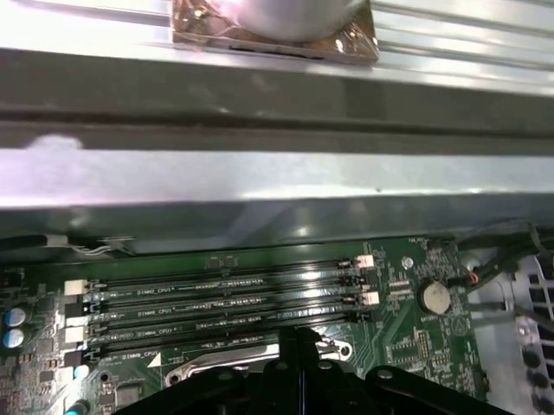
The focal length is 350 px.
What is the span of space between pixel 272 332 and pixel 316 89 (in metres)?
0.161

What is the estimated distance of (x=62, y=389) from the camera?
15.7cm

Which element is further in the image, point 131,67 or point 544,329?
point 544,329

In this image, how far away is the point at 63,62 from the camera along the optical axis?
40 millimetres

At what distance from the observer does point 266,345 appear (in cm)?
18.4

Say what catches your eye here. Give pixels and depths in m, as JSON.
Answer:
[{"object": "round coin battery", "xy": [433, 297], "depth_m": 0.215}]

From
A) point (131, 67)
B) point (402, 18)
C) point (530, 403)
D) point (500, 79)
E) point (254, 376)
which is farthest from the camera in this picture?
point (500, 79)

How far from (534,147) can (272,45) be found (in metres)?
0.223

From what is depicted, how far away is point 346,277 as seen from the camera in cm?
20.2

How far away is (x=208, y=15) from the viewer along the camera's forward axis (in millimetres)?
237

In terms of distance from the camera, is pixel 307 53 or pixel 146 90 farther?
pixel 307 53

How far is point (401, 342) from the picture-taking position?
0.209m

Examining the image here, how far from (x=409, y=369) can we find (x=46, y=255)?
0.206m

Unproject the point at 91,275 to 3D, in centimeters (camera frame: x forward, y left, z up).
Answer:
(17.0, 9.1, -3.2)

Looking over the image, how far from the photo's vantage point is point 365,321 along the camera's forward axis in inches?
8.06

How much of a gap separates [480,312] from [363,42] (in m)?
0.223

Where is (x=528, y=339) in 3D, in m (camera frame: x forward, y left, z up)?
(0.248, -0.185, -0.094)

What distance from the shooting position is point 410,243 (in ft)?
0.739
